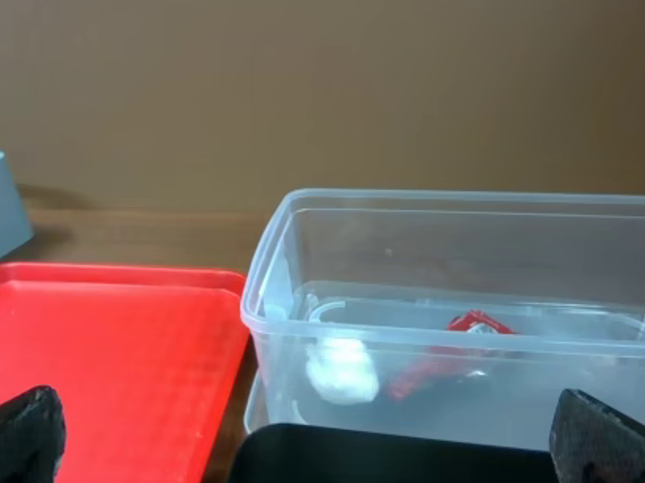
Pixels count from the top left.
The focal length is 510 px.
- Estimate the distance from the camera to the surface at x=171, y=355.
- Roughly 38.8 centimeters
- Report the depth value at the surface at x=626, y=422.
- Roughly 7.9 centimeters
- camera to the surface at x=269, y=328 distance pls
- Roughly 26.4 centimeters
